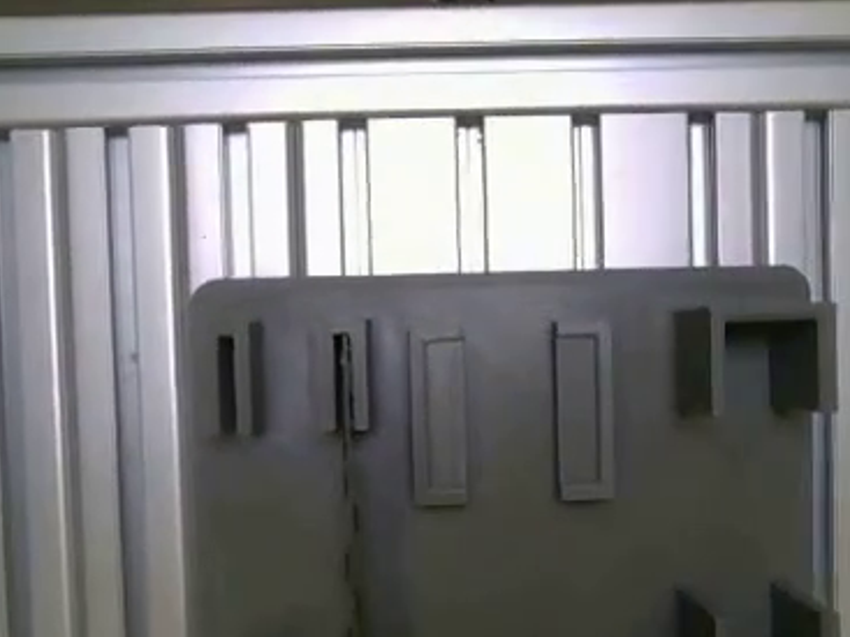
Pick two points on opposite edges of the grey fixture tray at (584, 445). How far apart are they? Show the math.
Actual size ~ 21.0 cm
Opposite edges: (192, 521), (813, 514)
Size in pixels = sqrt((813 - 192)**2 + (521 - 514)**2) = 621 px
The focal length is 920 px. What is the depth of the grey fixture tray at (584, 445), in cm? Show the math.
Distance = focal length * actual size / size in pixels = 920 * 21.0 / 621 = 31.1 cm
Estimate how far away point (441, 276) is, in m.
0.30
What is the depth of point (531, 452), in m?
0.30
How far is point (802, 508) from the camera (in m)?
0.31
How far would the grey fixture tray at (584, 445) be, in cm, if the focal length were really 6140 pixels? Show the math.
Distance = focal length * actual size / size in pixels = 6140 * 21.0 / 621 = 207.6 cm
